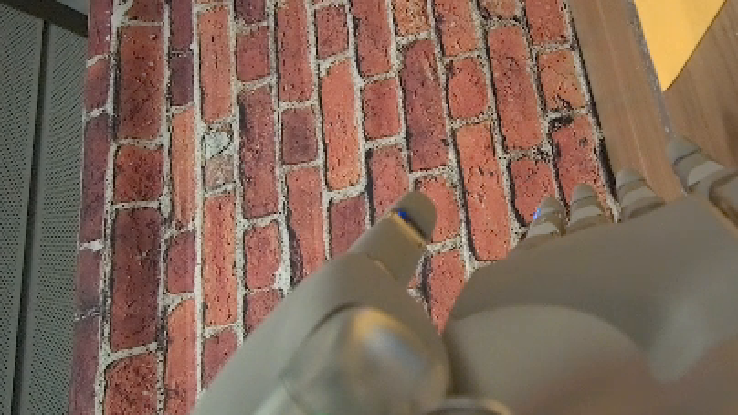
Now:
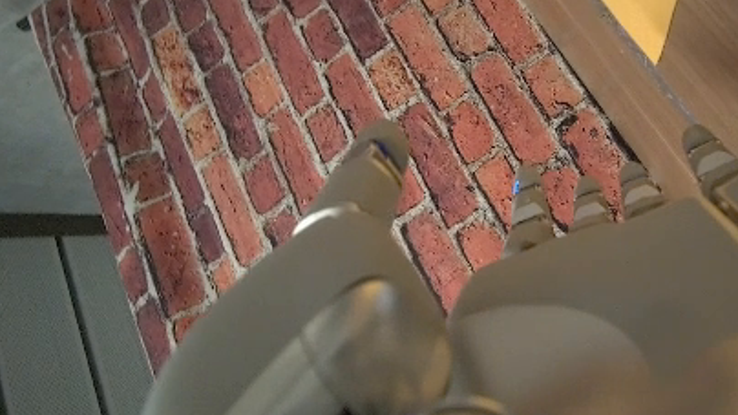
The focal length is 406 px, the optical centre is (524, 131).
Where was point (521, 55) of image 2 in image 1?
[542, 38]
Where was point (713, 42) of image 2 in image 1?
[727, 84]
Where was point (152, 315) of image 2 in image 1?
[101, 131]
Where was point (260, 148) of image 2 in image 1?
[262, 18]
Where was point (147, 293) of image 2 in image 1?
[103, 107]
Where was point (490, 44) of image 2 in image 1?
[517, 14]
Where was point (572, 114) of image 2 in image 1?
[570, 115]
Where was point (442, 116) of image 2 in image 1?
[445, 62]
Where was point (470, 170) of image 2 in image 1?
[452, 126]
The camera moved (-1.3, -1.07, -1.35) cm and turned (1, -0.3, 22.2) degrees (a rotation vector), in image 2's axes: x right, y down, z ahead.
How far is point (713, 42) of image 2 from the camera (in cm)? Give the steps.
In image 1: (727, 84)
Lens distortion: small, but non-square pixels can throw off triangulation
Estimated depth: about 20.6 cm
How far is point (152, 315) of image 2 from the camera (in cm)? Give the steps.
In image 1: (101, 131)
Lens distortion: small, but non-square pixels can throw off triangulation
Estimated depth: about 64.3 cm
